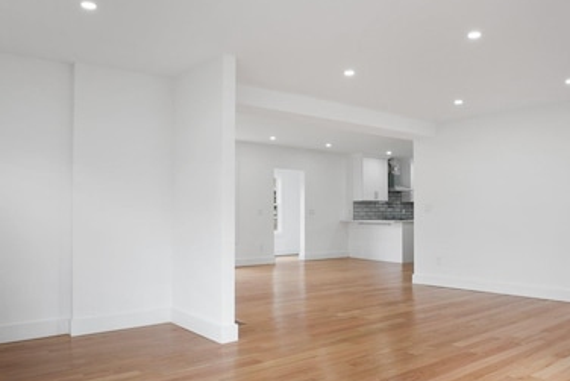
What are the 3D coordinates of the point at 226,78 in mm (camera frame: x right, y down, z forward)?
(-481, -936, 4090)

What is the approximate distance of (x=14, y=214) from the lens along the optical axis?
4.18 meters

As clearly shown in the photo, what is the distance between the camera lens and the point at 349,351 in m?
3.58

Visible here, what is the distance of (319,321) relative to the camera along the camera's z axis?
4.67 meters

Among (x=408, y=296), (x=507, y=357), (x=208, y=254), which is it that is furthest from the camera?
(x=408, y=296)

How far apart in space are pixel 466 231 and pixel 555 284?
4.56 ft

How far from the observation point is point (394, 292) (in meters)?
6.29

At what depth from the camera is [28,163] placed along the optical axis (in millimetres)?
4282

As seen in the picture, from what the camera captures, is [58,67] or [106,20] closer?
[106,20]

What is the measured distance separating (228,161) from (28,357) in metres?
2.16

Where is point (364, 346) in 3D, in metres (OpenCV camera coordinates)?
(0.66, 1.29, 3.70)

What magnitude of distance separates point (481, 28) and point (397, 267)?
20.7ft

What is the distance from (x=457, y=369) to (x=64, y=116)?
3974mm

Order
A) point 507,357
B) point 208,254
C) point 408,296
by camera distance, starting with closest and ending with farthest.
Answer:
point 507,357 < point 208,254 < point 408,296

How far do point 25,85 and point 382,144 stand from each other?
23.0ft

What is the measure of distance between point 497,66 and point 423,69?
0.67 m

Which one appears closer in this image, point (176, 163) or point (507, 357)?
point (507, 357)

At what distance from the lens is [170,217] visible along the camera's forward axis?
481 centimetres

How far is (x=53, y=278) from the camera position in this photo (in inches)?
170

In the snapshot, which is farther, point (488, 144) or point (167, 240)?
point (488, 144)

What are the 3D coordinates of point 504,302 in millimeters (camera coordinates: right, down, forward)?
(2664, 1365, 5387)

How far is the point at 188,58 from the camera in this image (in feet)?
14.0

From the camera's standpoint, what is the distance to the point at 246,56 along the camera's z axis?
4139 millimetres
